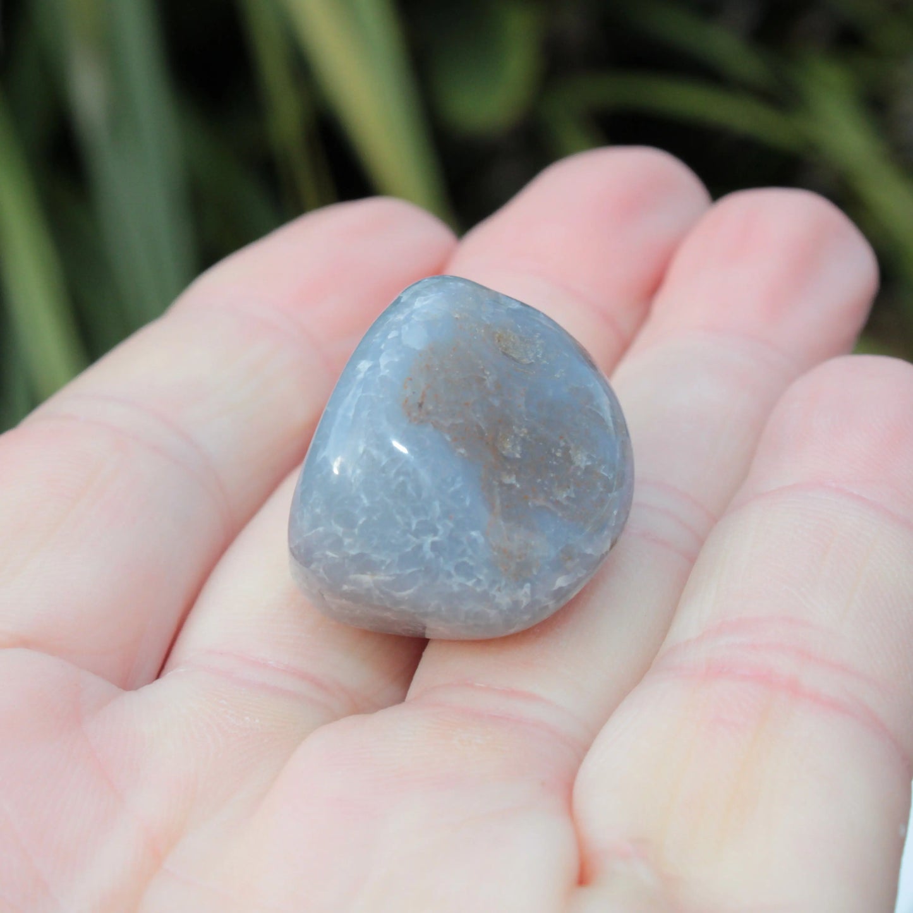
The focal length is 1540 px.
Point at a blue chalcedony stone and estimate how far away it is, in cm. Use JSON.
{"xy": [461, 470], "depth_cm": 12.3}
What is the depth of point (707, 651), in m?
0.118
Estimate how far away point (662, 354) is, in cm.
15.1
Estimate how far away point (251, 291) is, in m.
0.154
